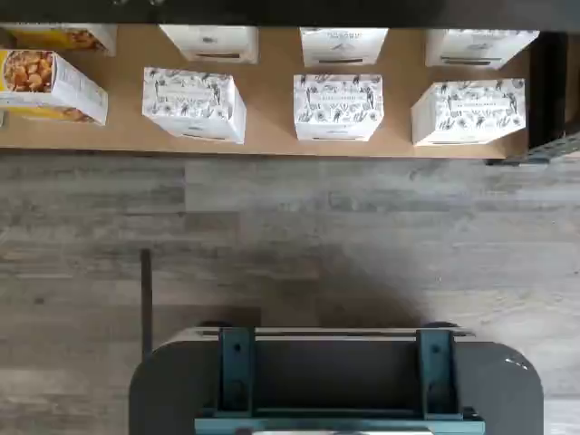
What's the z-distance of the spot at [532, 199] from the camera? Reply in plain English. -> The spot at [532, 199] sits about 97.8 cm away.
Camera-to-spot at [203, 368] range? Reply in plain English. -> 67.2 cm, roughly.
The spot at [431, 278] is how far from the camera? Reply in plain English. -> 98.6 cm from the camera.
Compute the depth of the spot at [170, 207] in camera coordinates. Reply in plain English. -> It's about 99.5 cm away.
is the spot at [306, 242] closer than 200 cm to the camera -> Yes.
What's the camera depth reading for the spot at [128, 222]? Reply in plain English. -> Roughly 99.7 cm from the viewpoint.
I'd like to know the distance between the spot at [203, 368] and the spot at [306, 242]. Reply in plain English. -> Close to 37.2 cm.
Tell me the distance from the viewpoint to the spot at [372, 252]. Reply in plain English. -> Around 98.5 cm.
